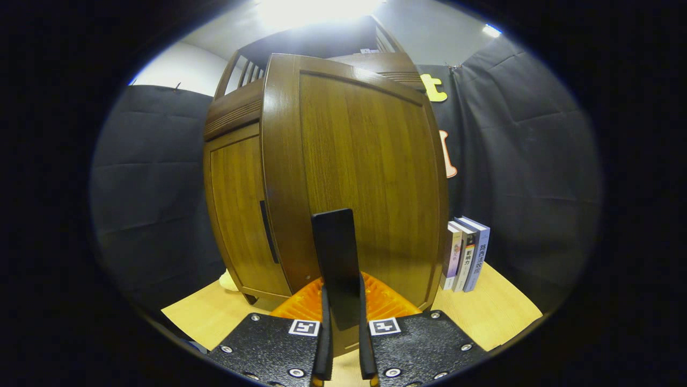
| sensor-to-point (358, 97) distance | 6.9 inches. |
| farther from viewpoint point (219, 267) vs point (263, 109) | Point (219, 267). |
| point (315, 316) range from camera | 3.0 inches. |
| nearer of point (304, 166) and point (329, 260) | Point (329, 260). |
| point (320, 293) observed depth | 4.1 inches. |
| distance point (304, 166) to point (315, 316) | 5.1 inches. |
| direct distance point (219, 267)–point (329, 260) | 44.6 inches. |
